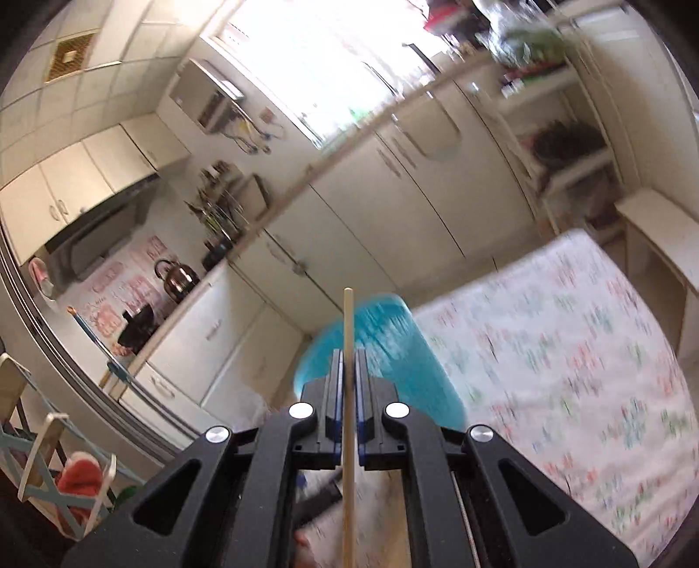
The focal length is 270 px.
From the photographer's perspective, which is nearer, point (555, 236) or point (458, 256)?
point (555, 236)

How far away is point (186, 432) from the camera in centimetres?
68.4

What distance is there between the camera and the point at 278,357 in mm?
1515

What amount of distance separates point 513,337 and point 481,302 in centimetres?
9.5

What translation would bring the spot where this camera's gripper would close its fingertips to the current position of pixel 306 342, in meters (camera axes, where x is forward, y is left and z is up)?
(1.593, 0.280, -0.285)

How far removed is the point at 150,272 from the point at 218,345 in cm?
88.2

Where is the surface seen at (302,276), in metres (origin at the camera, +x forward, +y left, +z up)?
(1.412, 0.247, 0.086)

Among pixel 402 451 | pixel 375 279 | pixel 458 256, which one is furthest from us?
pixel 375 279

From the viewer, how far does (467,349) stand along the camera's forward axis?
1.094 ft

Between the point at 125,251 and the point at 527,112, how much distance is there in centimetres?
234.8

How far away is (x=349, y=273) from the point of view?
4.339 ft

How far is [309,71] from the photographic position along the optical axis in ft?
3.916

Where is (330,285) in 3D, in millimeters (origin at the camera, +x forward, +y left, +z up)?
(1406, 103, 36)

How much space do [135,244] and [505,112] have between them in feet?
7.223

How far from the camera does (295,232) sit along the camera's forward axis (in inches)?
49.16

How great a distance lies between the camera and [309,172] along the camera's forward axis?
104.3cm

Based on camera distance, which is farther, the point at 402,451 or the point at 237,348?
the point at 237,348

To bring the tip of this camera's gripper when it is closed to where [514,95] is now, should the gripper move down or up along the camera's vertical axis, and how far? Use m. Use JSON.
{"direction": "up", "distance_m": 0.549}

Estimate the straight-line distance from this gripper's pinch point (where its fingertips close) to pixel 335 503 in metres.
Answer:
0.210

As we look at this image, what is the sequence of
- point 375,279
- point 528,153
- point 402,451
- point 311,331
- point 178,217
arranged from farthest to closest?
point 178,217, point 311,331, point 375,279, point 528,153, point 402,451

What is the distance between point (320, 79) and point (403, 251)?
3.801 ft

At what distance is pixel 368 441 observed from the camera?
71 mm

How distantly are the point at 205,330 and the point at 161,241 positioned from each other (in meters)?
1.000

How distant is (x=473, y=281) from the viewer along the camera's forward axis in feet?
3.527

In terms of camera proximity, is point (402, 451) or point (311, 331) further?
point (311, 331)

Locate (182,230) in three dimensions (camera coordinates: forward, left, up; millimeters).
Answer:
(1830, 1347, 508)

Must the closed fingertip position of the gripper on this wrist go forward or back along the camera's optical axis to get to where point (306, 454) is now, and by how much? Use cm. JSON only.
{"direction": "back", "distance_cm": 6.3}
